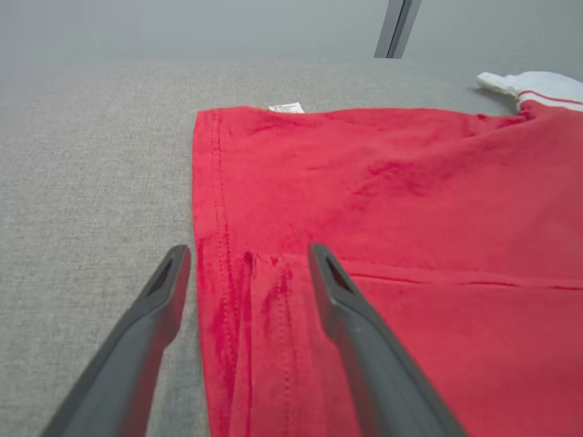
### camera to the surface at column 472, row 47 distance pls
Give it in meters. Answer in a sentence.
The depth is 0.70 metres.

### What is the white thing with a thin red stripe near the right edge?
A piece of white cloth

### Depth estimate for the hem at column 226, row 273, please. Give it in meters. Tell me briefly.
Close to 0.13 metres.

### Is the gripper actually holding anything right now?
No, its fingers are open and don't appear to be holding anything.

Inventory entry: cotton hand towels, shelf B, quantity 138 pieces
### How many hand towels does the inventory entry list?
138 pieces

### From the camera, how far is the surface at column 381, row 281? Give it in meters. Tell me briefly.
0.14 metres or so.

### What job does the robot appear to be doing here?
Folding or handling cloth

